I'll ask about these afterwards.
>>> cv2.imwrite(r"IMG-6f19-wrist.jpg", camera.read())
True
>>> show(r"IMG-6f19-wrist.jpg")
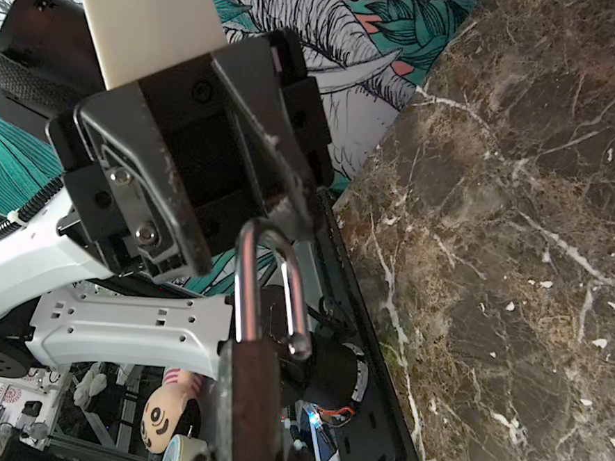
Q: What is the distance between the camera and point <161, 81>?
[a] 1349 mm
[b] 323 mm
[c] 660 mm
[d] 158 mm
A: [d]
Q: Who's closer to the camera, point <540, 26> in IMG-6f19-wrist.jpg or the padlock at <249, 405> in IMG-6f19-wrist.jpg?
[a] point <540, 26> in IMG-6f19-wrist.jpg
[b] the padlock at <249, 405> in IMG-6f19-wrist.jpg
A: [b]
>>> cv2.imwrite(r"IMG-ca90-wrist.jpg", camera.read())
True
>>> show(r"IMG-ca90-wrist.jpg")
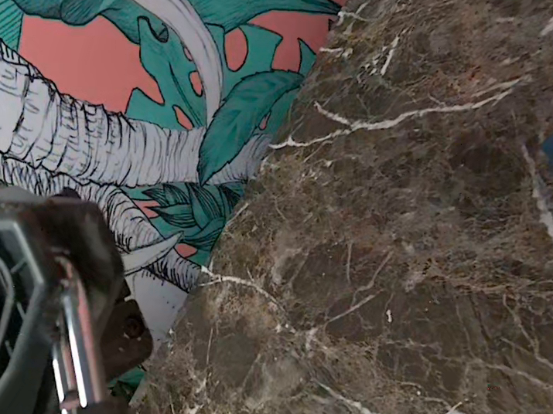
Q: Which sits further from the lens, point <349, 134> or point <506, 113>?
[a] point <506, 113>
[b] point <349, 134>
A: [b]
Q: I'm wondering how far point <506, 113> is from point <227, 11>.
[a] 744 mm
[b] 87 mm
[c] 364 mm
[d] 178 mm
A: [c]
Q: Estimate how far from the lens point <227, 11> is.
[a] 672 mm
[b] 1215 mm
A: [a]
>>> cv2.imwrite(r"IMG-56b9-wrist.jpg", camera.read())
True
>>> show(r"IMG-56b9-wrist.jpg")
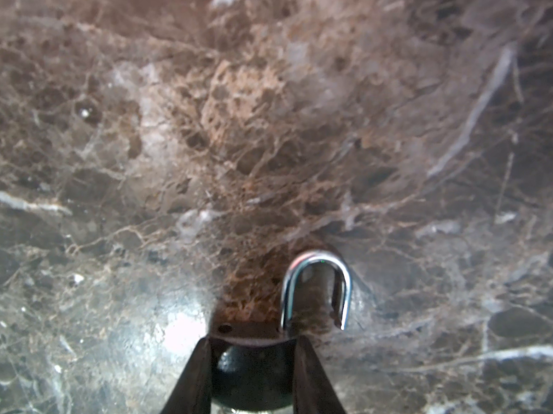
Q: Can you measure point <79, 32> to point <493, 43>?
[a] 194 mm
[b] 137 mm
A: [b]
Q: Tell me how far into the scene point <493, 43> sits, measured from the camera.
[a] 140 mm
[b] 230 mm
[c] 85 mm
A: [c]
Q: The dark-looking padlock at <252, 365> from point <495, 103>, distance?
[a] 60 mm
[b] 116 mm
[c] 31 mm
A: [b]
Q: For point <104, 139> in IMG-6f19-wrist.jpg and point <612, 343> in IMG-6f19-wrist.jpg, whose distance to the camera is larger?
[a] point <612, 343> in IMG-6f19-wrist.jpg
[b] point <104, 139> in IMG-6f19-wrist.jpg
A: [a]
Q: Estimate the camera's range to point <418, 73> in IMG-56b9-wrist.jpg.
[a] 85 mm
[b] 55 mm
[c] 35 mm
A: [a]
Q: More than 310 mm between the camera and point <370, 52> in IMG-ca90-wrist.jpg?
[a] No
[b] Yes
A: [b]
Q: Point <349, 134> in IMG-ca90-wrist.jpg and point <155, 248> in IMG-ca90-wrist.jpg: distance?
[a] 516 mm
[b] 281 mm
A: [b]
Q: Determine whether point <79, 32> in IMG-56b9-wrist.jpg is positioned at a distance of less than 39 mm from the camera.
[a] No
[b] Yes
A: [a]
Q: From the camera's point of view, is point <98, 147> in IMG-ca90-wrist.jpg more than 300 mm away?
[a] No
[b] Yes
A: [b]
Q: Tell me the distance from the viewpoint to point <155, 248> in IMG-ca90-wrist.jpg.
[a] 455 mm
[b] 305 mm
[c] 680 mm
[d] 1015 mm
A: [c]
